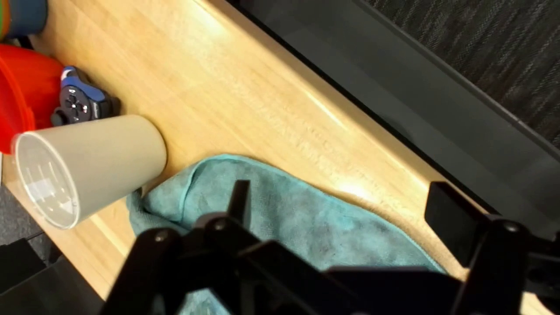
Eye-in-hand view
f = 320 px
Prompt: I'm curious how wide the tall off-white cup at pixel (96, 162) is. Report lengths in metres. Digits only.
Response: 0.089

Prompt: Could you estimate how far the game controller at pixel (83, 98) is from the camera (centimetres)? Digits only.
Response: 36.5

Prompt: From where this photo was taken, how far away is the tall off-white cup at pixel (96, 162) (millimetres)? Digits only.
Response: 301

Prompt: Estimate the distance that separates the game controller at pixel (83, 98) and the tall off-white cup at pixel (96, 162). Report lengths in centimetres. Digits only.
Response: 11.0

